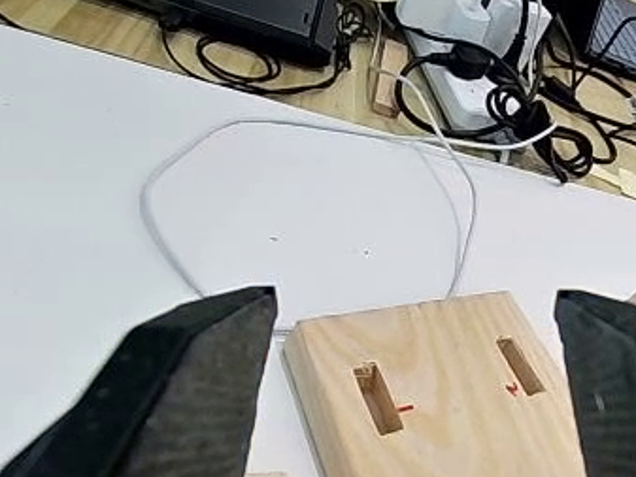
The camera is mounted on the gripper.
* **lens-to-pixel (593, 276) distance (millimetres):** 397
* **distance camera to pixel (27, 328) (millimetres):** 275
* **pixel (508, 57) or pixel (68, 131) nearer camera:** pixel (68, 131)
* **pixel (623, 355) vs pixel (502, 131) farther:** pixel (502, 131)
